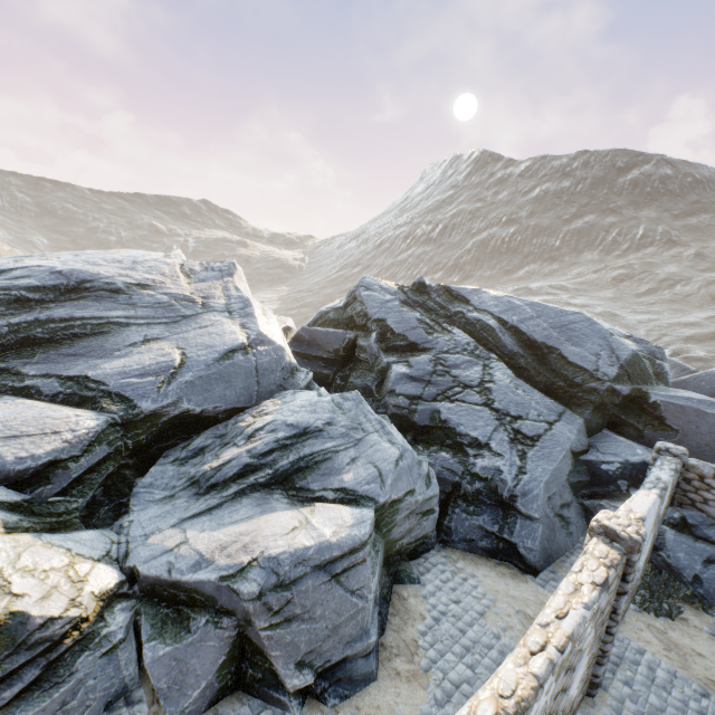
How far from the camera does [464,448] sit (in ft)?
35.1

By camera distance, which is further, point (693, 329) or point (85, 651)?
point (693, 329)

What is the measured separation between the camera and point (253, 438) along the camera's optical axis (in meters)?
9.17

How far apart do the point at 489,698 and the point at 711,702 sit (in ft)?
22.3

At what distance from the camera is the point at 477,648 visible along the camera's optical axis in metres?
7.13

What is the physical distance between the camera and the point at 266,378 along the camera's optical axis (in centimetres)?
1144

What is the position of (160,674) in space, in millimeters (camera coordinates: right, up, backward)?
(-2965, -4762, -5375)

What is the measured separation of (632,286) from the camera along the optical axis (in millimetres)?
51812

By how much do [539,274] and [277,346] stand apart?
2703 inches

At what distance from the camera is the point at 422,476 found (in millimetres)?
8953

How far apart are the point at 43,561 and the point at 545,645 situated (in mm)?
7414

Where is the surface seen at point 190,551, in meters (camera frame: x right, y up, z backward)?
(-3.01, -3.50, -6.45)

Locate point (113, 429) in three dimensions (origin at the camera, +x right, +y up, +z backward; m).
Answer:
(-5.60, -1.65, -8.20)

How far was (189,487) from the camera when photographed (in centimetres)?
823

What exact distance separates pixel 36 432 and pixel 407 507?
791 centimetres

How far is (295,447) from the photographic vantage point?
352 inches

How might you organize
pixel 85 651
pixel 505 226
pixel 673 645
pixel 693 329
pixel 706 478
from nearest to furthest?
pixel 85 651 → pixel 673 645 → pixel 706 478 → pixel 693 329 → pixel 505 226

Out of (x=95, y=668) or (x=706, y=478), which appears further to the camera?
(x=706, y=478)

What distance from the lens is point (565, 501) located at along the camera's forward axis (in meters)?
10.3

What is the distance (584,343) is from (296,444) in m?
11.9

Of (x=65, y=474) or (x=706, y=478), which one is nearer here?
(x=65, y=474)

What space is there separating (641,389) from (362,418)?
993 cm

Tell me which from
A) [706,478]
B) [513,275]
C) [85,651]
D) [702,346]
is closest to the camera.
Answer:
[85,651]
